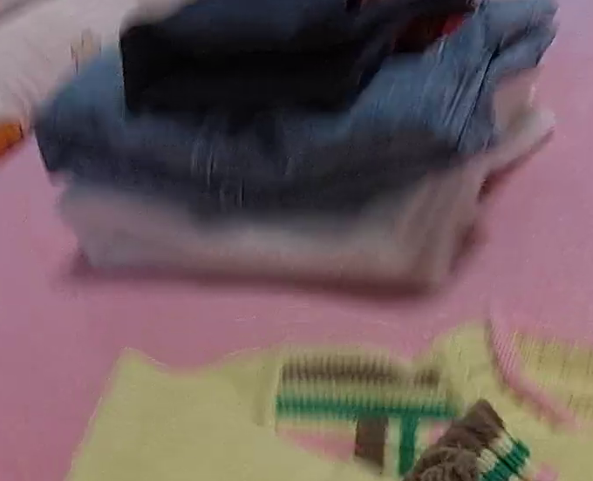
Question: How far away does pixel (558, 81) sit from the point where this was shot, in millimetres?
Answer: Close to 453 millimetres.

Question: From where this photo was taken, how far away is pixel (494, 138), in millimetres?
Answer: It's roughly 260 millimetres from the lens.

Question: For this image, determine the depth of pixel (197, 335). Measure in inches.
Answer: Roughly 10.7 inches.

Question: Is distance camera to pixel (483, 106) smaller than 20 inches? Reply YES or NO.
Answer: YES

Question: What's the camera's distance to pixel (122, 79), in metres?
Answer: It's 0.292 metres away.

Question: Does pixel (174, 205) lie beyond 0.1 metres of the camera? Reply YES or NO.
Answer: YES

